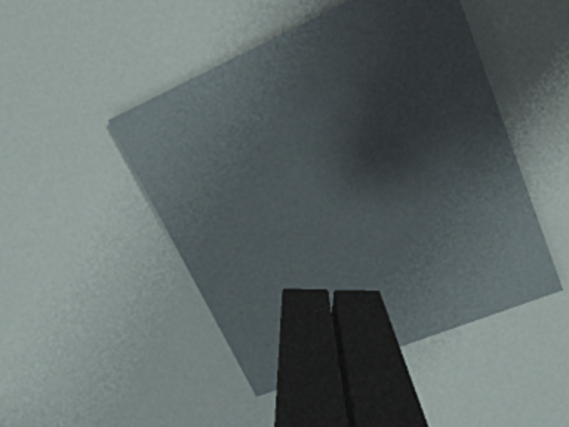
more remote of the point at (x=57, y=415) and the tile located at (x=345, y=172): The point at (x=57, y=415)
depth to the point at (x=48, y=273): 166 mm
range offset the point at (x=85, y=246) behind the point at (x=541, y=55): 24 mm
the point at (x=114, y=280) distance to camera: 166 mm
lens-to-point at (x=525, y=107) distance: 143 mm
